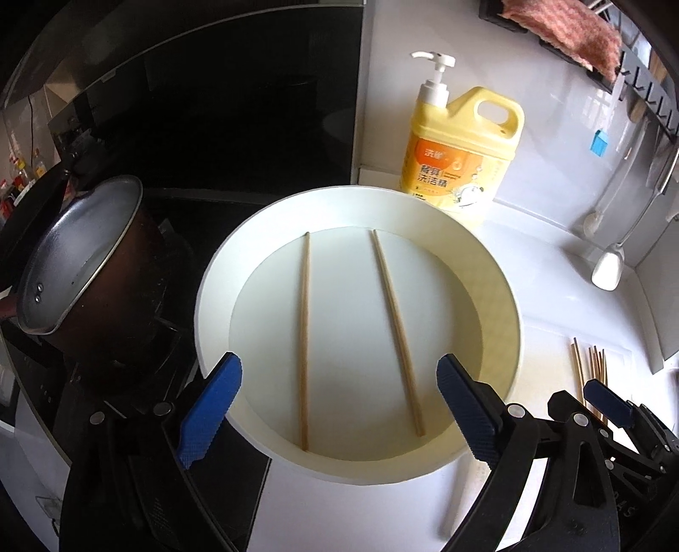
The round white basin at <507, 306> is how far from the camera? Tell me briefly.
I'd estimate 216 millimetres.
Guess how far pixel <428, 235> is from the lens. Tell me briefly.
I'd estimate 299 millimetres.
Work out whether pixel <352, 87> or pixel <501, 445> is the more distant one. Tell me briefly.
The more distant is pixel <352, 87>.
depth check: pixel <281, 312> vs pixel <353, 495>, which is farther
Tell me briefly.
That would be pixel <281, 312>.
